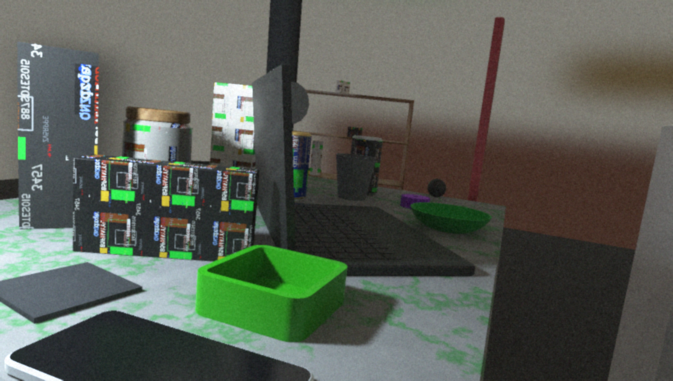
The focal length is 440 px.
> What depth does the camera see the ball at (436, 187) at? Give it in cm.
99.4 centimetres
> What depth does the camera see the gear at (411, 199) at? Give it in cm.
83.5 centimetres
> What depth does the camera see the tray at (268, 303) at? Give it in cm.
30.1 centimetres
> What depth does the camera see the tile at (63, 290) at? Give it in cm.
33.3 centimetres
